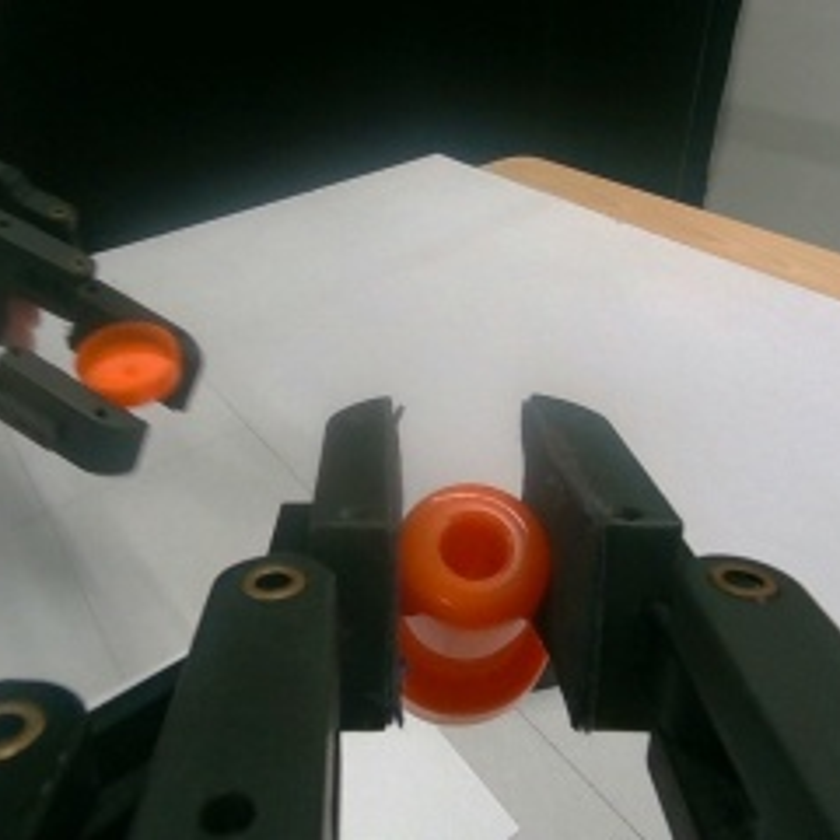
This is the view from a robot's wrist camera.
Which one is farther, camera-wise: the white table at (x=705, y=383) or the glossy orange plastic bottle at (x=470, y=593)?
The white table, I'd say.

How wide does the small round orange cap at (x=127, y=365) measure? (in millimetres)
Best guess: 28 mm.

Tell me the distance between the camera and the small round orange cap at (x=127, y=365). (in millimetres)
The small round orange cap at (x=127, y=365) sits about 199 mm away.

